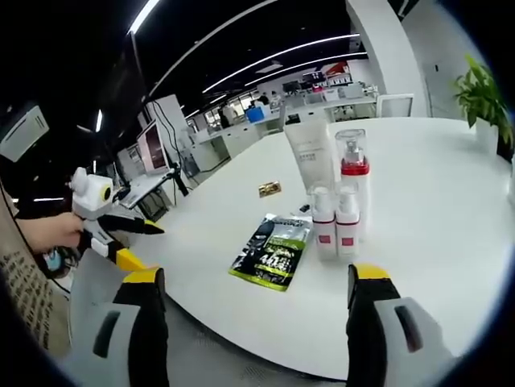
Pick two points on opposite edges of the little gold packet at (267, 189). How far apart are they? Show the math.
Physical size ~ 6.7 cm
Edges: (258, 192), (280, 185)
Apparent size = sqrt((280 - 258)**2 + (192 - 185)**2) = 23 px
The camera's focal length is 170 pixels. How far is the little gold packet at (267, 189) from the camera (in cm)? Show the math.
Depth = focal length * physical size / apparent size = 170 * 6.7 / 23 = 49.5 cm
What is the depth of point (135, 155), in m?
3.88
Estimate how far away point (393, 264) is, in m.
0.16
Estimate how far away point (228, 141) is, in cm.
306.0
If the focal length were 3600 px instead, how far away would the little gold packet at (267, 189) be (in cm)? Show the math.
Depth = focal length * physical size / apparent size = 3600 * 6.7 / 23 = 1048.7 cm
